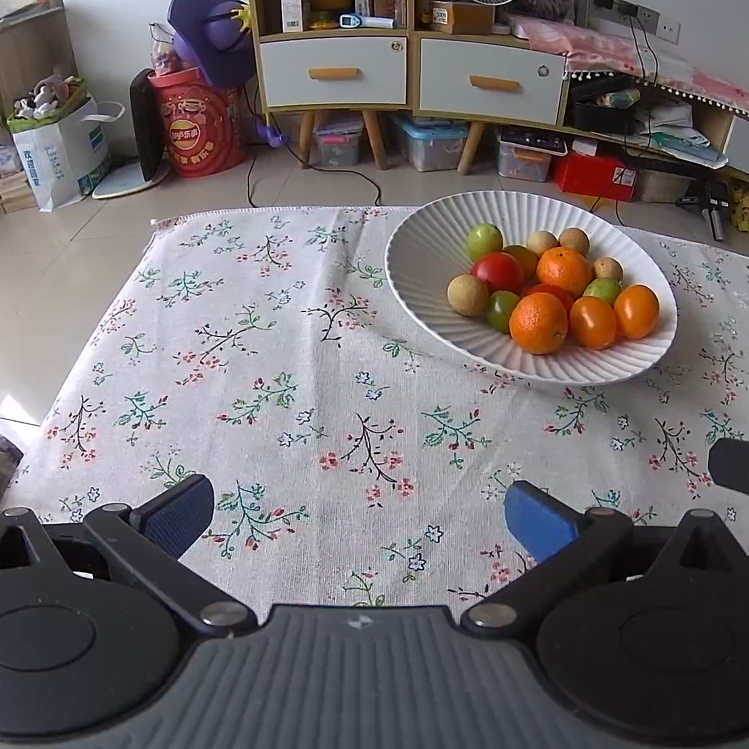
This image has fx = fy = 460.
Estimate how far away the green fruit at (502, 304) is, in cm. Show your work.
True span: about 2.4 cm
Endpoints: (494, 328), (507, 291)
Span in pixels = sqrt((507 - 494)^2 + (328 - 291)^2) = 39 px
Distance = focal length * true span / span in pixels = 460 * 2.4 / 39 = 28.3 cm
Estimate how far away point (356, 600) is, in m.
0.198
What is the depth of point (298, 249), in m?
0.373
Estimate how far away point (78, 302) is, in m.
0.880
